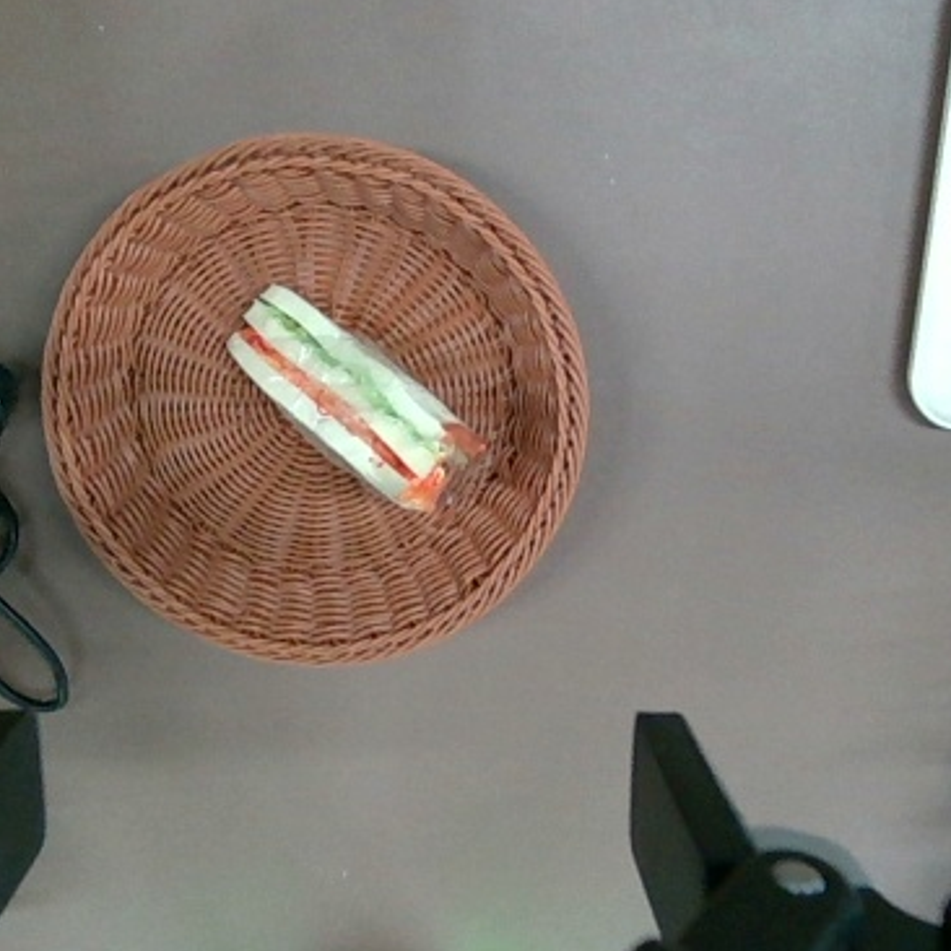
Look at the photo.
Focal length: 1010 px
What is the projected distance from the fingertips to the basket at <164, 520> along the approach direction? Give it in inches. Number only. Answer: 16.5
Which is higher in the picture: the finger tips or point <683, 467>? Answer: Point <683, 467>.
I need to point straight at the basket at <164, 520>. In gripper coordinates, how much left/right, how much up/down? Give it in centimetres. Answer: left by 13.5, then down by 8.7
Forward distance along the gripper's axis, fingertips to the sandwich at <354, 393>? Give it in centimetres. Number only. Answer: 33.5
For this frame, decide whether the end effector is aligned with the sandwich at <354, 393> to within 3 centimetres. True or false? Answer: True.
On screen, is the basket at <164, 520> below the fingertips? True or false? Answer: False.
